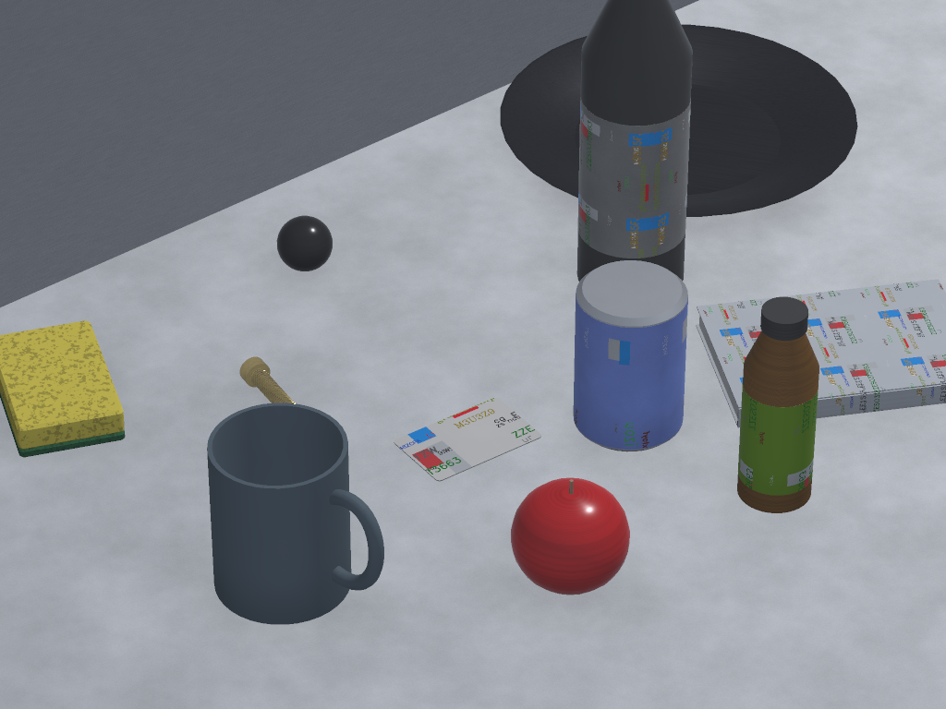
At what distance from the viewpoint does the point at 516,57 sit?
4.413m

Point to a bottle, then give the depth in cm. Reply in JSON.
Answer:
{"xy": [779, 411], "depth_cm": 242.9}

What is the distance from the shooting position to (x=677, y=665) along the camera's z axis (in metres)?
2.356

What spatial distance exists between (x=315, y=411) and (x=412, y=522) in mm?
127

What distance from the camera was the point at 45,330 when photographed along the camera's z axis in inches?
102.41

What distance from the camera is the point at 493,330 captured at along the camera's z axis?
2.643 m

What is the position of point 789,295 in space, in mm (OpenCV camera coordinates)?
(221, -41, 2648)

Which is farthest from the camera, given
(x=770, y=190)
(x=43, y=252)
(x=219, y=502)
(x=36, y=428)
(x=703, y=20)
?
(x=43, y=252)

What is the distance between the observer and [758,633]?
7.809ft

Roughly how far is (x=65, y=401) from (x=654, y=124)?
1.448ft

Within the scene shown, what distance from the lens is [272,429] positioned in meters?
2.402

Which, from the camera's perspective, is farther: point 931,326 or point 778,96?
point 778,96

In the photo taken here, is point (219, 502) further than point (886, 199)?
No

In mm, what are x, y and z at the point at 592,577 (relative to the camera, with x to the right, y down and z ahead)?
(75, 140, 2378)

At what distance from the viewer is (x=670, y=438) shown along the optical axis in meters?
2.534

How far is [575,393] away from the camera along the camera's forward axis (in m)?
2.536

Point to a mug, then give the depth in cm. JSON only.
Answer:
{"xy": [285, 514], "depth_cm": 233.5}

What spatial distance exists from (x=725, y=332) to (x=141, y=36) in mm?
1956

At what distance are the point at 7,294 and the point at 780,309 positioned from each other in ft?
5.766
